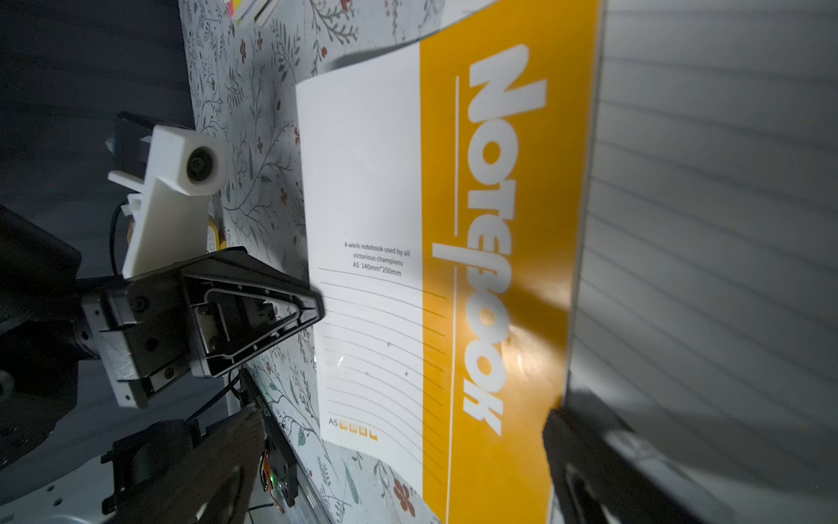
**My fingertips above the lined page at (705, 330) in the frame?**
no

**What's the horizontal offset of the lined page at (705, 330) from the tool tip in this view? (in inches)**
right 3

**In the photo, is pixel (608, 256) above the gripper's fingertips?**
yes

